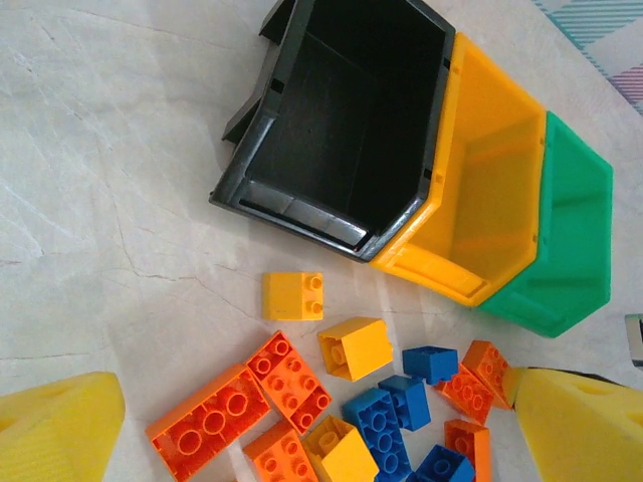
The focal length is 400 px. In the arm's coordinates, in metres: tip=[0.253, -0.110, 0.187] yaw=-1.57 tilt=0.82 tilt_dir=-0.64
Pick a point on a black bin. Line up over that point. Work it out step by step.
Black bin: pixel (334, 135)
Where the gripper would land: (161, 343)
Error right in the picture ≈ 0.120 m
Error up in the picture ≈ 0.157 m
Picture right, in the arm's axes = (cos(yaw), sin(yaw)) = (cos(-1.57), sin(-1.57)) = (0.001, -1.000)
Picture up, in the arm's axes = (-sin(yaw), cos(yaw)) = (1.000, 0.001)
Move = error right * picture right + error up * picture up = 0.120 * (0.001, -1.000) + 0.157 * (1.000, 0.001) = (0.157, -0.120) m
Target = tip + move = (0.253, -0.110) + (0.157, -0.120) = (0.410, -0.230) m
Length of the move = sqrt(0.157^2 + (-0.120)^2) = 0.198 m
Already lined up (within 0.02 m)? 0.198 >= 0.02, so no
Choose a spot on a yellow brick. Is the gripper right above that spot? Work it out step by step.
Yellow brick: pixel (356, 346)
Where the gripper would land: (161, 343)
Error right in the picture ≈ 0.120 m
Error up in the picture ≈ -0.006 m
Picture right, in the arm's axes = (cos(yaw), sin(yaw)) = (cos(-1.57), sin(-1.57)) = (0.001, -1.000)
Picture up, in the arm's axes = (-sin(yaw), cos(yaw)) = (1.000, 0.001)
Move = error right * picture right + error up * picture up = 0.120 * (0.001, -1.000) + (-0.006) * (1.000, 0.001) = (-0.006, -0.120) m
Target = tip + move = (0.253, -0.110) + (-0.006, -0.120) = (0.247, -0.230) m
Length of the move = sqrt((-0.006)^2 + (-0.120)^2) = 0.120 m
Lined up (within 0.02 m)? 0.120 >= 0.02, so no
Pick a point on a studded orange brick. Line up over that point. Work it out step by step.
Studded orange brick: pixel (485, 362)
Where the gripper would land: (161, 343)
Error right in the picture ≈ 0.275 m
Error up in the picture ≈ -0.029 m
Picture right, in the arm's axes = (cos(yaw), sin(yaw)) = (cos(-1.57), sin(-1.57)) = (0.001, -1.000)
Picture up, in the arm's axes = (-sin(yaw), cos(yaw)) = (1.000, 0.001)
Move = error right * picture right + error up * picture up = 0.275 * (0.001, -1.000) + (-0.029) * (1.000, 0.001) = (-0.029, -0.275) m
Target = tip + move = (0.253, -0.110) + (-0.029, -0.275) = (0.224, -0.385) m
Length of the move = sqrt((-0.029)^2 + (-0.275)^2) = 0.277 m
Already lined up (within 0.02 m)? 0.277 >= 0.02, so no
